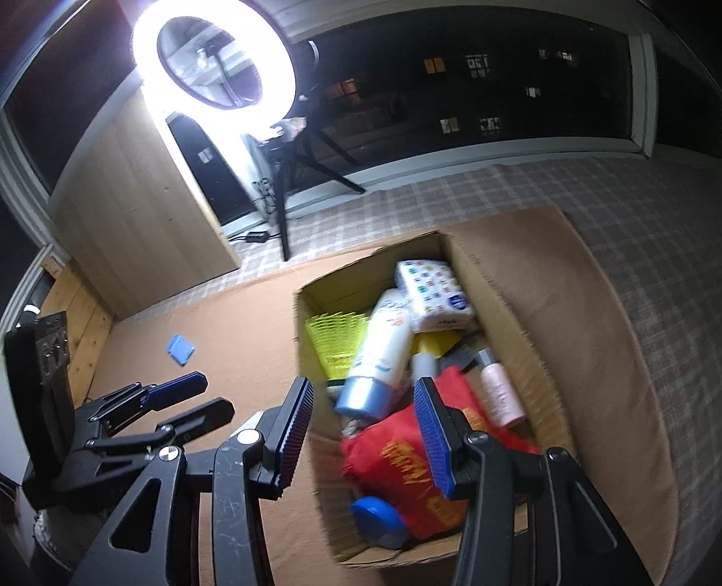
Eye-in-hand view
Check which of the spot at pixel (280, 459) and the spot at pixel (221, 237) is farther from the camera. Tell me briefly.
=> That's the spot at pixel (221, 237).
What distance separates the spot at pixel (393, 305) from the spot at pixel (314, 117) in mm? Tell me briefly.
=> It comes to 388 mm.
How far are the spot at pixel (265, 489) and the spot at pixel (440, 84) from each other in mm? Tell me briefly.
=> Straight line: 555 mm.
